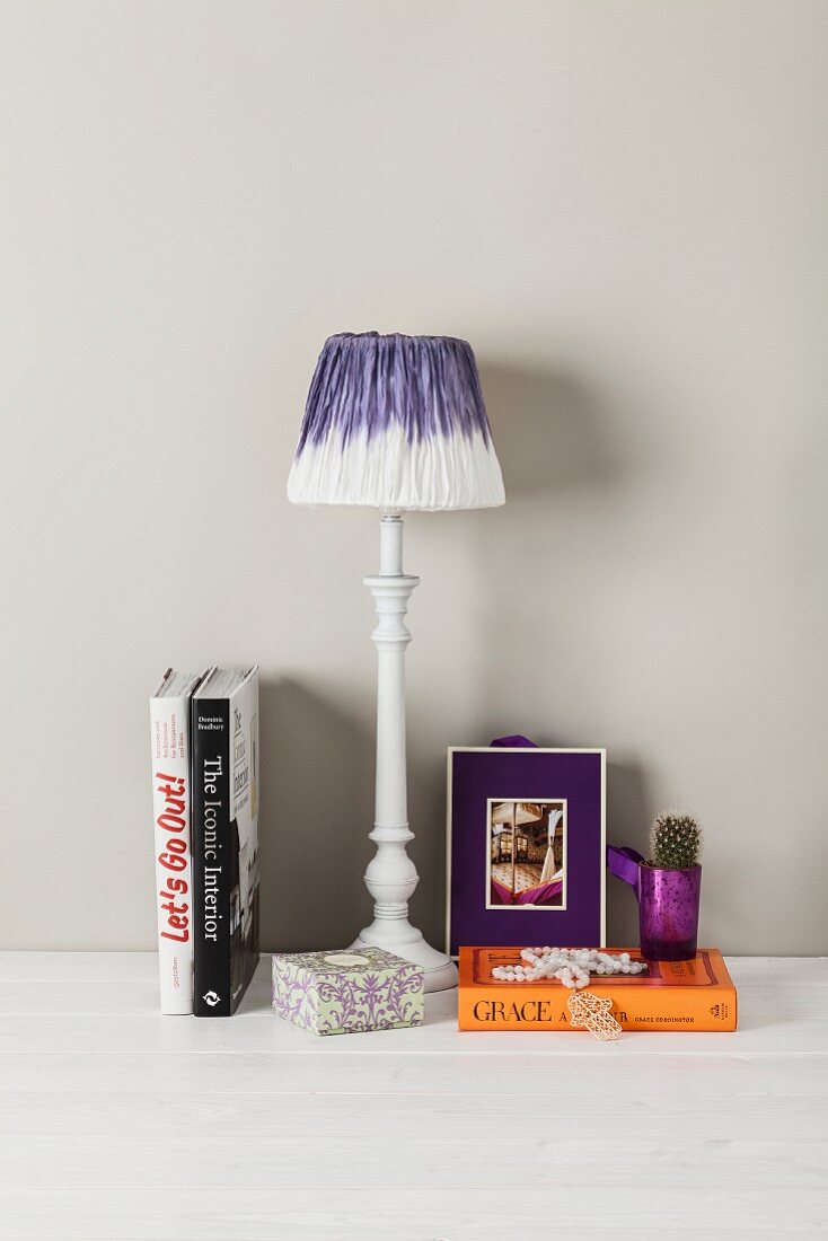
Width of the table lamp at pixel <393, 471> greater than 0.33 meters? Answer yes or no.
no
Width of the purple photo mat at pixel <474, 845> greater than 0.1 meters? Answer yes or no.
yes
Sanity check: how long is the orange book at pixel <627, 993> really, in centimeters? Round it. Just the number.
24
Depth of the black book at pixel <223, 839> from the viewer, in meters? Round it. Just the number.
1.68
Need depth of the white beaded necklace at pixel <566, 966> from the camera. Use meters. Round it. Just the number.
1.69
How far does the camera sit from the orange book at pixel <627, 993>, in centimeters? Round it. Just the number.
165
